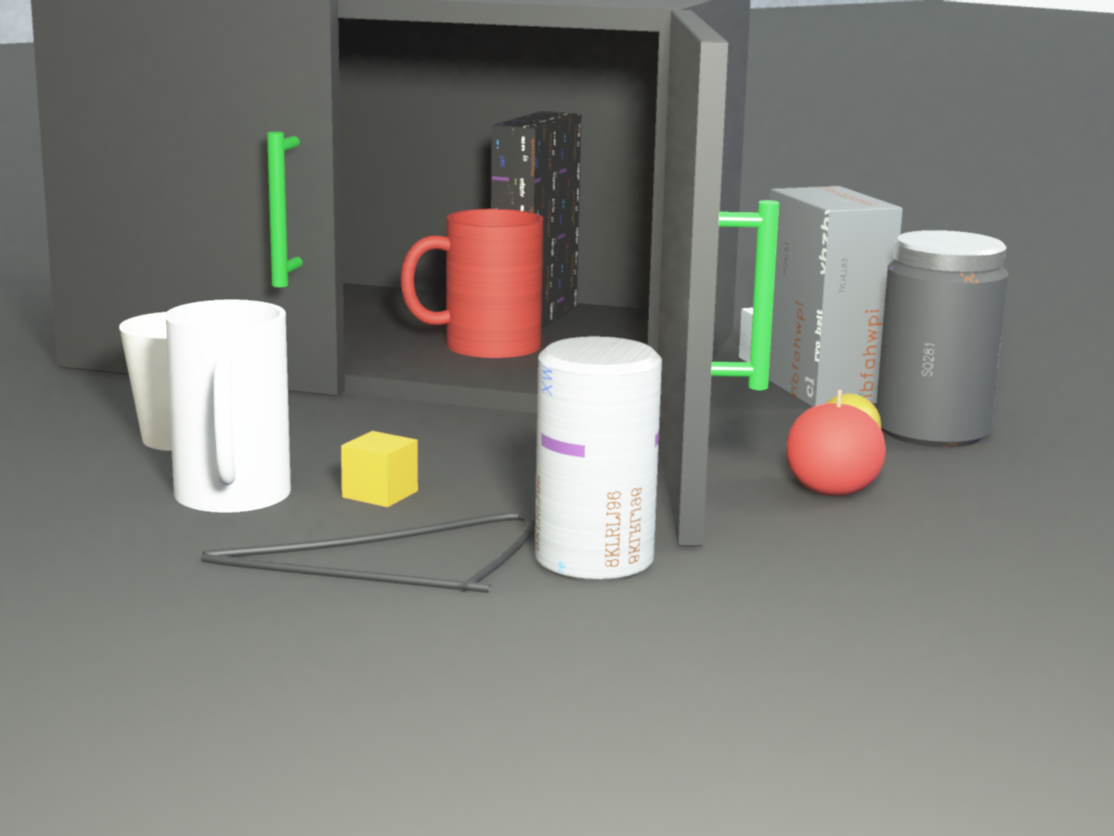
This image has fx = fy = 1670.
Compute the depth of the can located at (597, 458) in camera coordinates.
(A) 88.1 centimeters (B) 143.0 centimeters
(A)
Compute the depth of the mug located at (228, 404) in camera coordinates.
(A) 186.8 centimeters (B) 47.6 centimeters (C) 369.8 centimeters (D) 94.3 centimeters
(D)
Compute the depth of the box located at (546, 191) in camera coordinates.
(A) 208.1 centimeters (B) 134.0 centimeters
(B)
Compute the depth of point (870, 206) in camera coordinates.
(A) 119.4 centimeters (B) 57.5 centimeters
(A)
